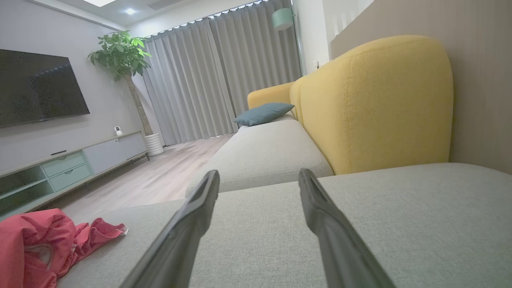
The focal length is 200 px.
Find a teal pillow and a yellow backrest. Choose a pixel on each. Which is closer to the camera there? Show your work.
Teal pillow: pixel (262, 114), depth ≈ 177.6 cm
Yellow backrest: pixel (372, 101), depth ≈ 52.0 cm
Compare the depths: 52.0 < 177.6
Closer: yellow backrest
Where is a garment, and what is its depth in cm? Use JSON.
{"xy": [45, 244], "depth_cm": 33.8}
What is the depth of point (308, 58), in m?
2.702
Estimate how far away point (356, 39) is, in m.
1.115
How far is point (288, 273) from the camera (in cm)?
24.7
